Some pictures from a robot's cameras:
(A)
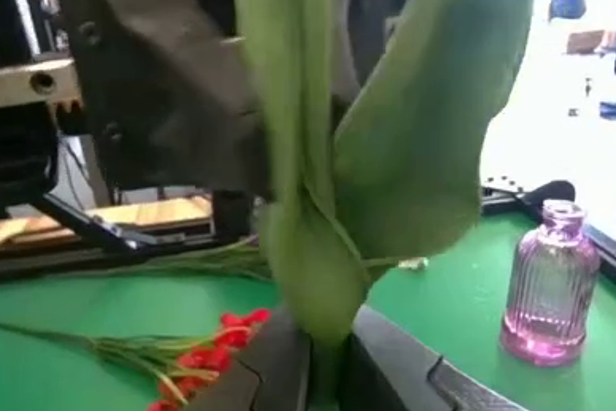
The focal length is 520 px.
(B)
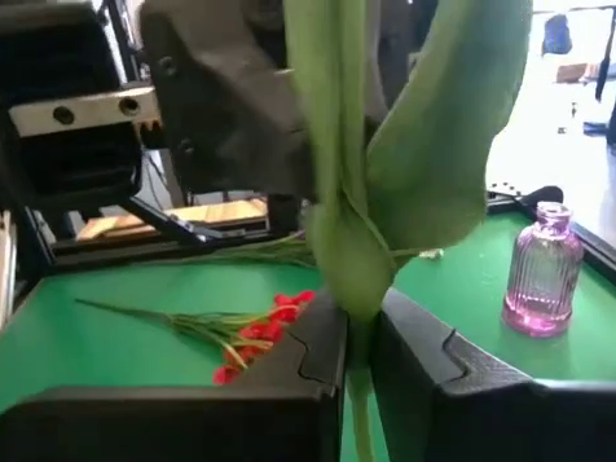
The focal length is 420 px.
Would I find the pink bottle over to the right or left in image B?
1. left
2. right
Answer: 2
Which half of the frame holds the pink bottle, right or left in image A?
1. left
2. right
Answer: 2
